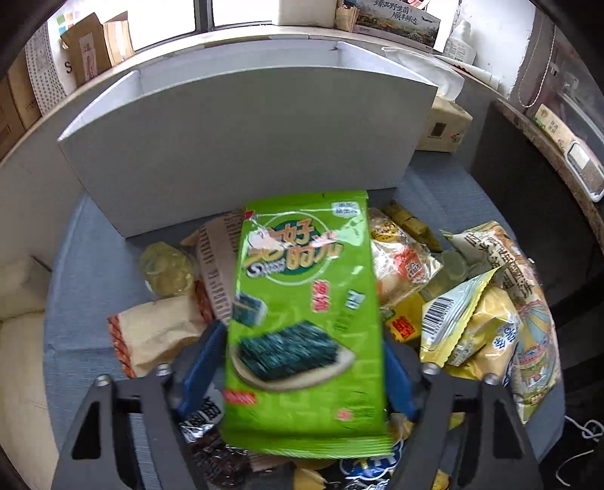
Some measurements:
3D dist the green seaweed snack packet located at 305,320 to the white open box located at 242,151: 0.120 m
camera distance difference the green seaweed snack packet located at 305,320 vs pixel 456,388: 0.042 m
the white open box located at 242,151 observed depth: 0.146 m
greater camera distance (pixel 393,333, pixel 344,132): pixel 344,132
